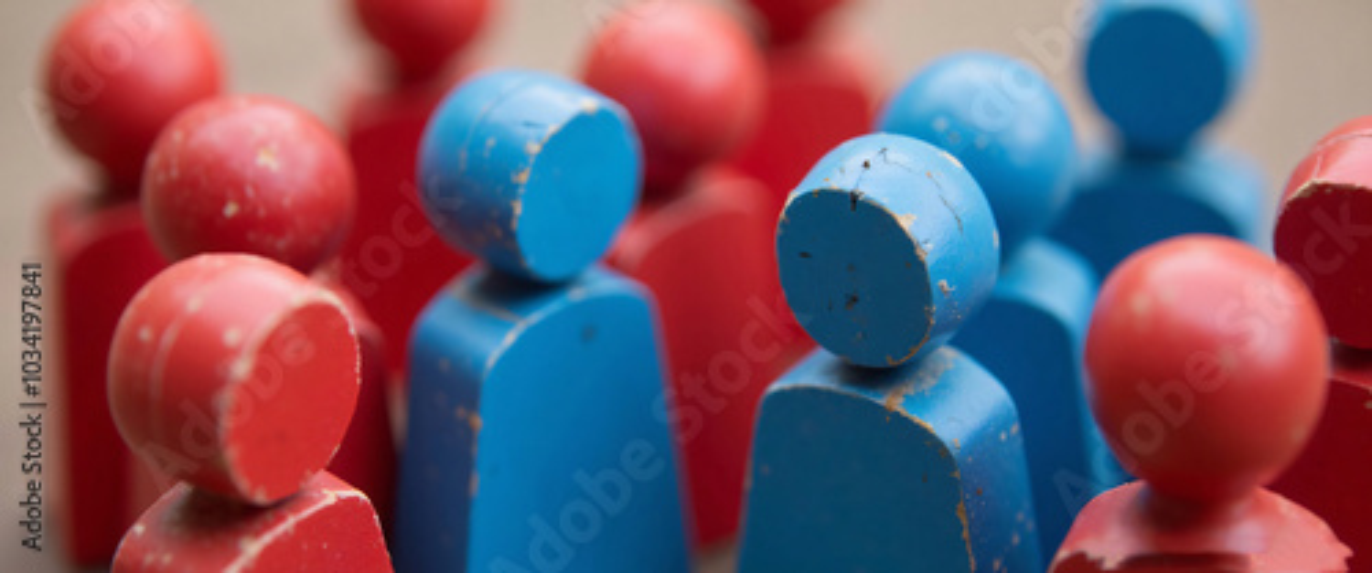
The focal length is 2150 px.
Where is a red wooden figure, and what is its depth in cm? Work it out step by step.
Pixel: (281, 223)
Edges: (204, 102), (391, 497)
Span in the image = sqrt((391 - 204)**2 + (497 - 102)**2) = 437 px
Real span ~ 3.6 cm
Distance = focal length * real span / span in the image = 2150 * 3.6 / 437 = 17.7 cm
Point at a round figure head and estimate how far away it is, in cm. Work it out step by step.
Pixel: (1205, 366)
Edges: (1192, 237), (1222, 500)
Span in the image = sqrt((1222 - 1192)**2 + (500 - 237)**2) = 265 px
Real span ~ 1.8 cm
Distance = focal length * real span / span in the image = 2150 * 1.8 / 265 = 14.6 cm
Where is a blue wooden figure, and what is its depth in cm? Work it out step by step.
Pixel: (1033, 267)
Edges: (972, 53), (1071, 525)
Span in the image = sqrt((1071 - 972)**2 + (525 - 53)**2) = 482 px
Real span ~ 4.1 cm
Distance = focal length * real span / span in the image = 2150 * 4.1 / 482 = 18.3 cm
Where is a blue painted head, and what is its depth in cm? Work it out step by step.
Pixel: (887, 250)
Edges: (852, 360), (920, 141)
Span in the image = sqrt((920 - 852)**2 + (360 - 141)**2) = 229 px
Real span ~ 1.7 cm
Distance = focal length * real span / span in the image = 2150 * 1.7 / 229 = 16.0 cm
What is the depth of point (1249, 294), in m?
0.14
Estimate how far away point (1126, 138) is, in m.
0.21
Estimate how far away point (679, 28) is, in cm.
21.3
